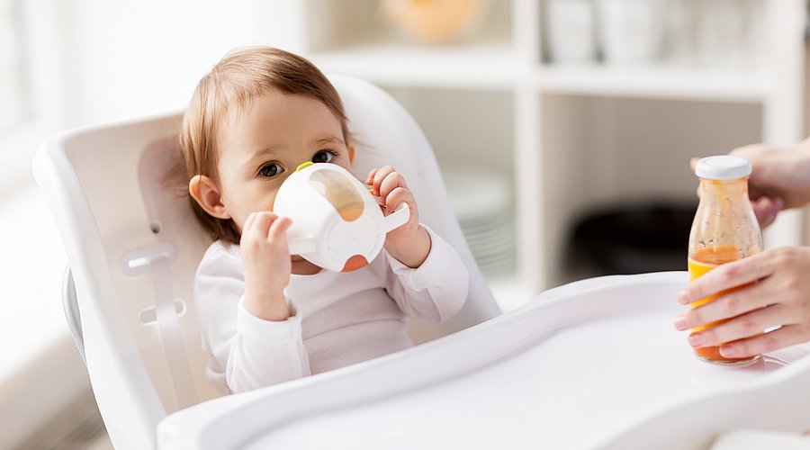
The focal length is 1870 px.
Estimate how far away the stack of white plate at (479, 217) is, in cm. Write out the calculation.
Opposite edges: (473, 170), (500, 278)
Physical size ~ 17.7 cm
Apparent size = sqrt((500 - 473)**2 + (278 - 170)**2) = 111 px
Distance from the camera = focal length * physical size / apparent size = 1870 * 17.7 / 111 = 298.2 cm
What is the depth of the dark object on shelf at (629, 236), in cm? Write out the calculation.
Opposite edges: (566, 244), (690, 233)
Physical size ~ 20.6 cm
Apparent size = sqrt((690 - 566)**2 + (244 - 233)**2) = 124 px
Distance from the camera = focal length * physical size / apparent size = 1870 * 20.6 / 124 = 310.7 cm
